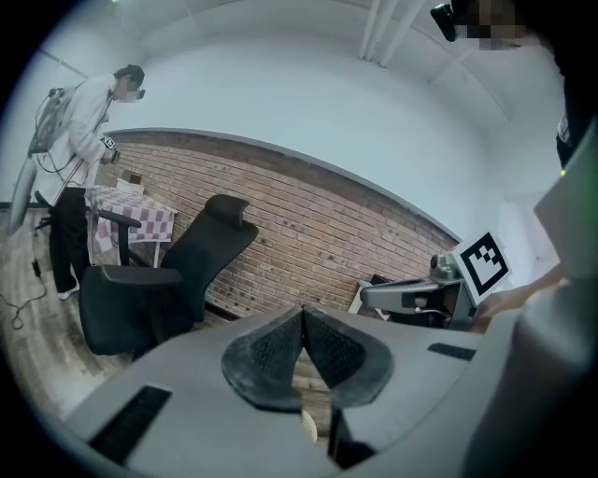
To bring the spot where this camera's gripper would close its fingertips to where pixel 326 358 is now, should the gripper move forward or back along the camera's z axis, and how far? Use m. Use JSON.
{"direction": "back", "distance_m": 0.035}

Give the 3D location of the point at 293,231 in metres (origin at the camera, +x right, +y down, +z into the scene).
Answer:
(-0.045, -0.032, 1.008)

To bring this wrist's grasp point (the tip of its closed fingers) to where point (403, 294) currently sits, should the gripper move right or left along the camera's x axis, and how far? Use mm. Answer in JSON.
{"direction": "right", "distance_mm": 118}

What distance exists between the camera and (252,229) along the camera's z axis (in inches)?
29.67

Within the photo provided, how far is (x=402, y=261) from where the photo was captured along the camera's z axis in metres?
1.026

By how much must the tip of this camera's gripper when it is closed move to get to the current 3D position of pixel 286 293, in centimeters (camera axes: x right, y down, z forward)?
(-11.3, 38.7, 93.0)

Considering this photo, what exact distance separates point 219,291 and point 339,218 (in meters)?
1.127

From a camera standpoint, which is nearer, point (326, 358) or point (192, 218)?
point (326, 358)

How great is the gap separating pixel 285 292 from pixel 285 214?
0.593 meters

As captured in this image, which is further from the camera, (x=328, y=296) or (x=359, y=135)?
(x=328, y=296)

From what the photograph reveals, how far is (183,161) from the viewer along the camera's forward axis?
96.6cm

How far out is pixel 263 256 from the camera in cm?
102.0

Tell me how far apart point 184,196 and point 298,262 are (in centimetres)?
111.0

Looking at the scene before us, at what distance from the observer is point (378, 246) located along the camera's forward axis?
101.7cm

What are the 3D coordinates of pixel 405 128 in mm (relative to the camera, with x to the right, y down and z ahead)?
(847, -868, 808)

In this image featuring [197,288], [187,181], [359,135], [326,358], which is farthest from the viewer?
[187,181]

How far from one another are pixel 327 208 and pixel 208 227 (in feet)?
2.625

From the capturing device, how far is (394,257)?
1.023 meters

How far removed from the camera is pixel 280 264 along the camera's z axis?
1024mm

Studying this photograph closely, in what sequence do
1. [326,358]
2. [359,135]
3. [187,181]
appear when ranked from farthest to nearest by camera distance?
[187,181]
[359,135]
[326,358]

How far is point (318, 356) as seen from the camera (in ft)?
0.275

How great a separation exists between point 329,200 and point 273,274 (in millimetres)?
689

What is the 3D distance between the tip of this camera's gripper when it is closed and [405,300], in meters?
0.127

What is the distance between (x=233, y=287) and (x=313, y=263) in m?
0.667

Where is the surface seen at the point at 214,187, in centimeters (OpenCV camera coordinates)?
(-67.4, -38.9, 98.5)

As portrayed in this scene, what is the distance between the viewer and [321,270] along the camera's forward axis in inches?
40.45
